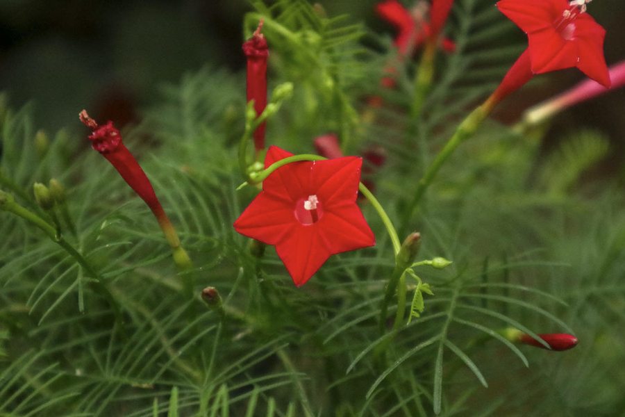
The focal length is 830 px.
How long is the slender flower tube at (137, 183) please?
Roughly 3.5 centimeters at its longest.
